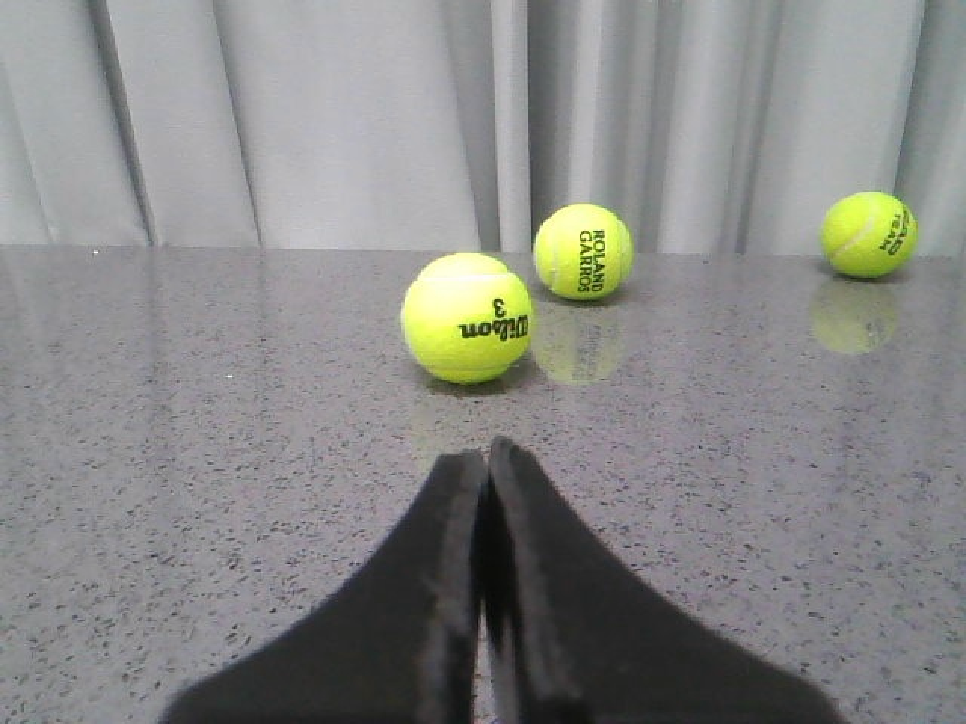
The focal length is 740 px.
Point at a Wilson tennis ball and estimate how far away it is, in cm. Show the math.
Pixel: (468, 308)
Edge pixels: (400, 319), (532, 319)
Apparent span = 532 - 400 = 132 px
True span ≈ 6.6 cm
Depth = focal length × true span / apparent span = 740 × 6.6 / 132 = 37.0 cm
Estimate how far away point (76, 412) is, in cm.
36.4
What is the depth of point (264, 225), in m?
0.656
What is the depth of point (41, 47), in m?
0.591
